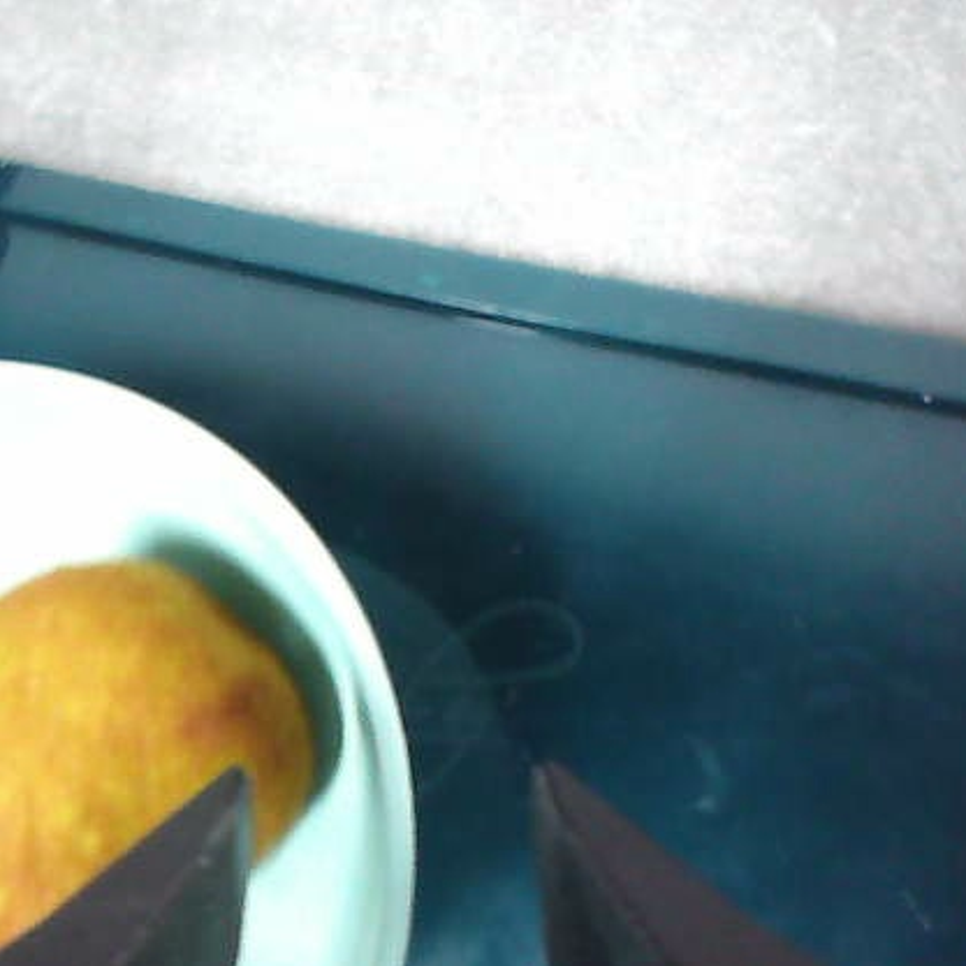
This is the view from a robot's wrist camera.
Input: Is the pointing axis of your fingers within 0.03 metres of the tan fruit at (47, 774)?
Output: No
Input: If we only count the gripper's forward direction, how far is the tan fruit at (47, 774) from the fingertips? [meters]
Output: 0.011
